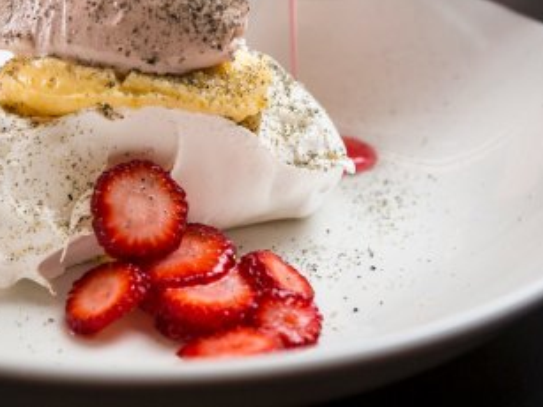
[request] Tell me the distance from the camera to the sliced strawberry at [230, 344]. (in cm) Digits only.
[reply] 44.6
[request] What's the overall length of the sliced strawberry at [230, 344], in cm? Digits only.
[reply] 2.3
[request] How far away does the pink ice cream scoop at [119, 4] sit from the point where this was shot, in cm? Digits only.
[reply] 50.0
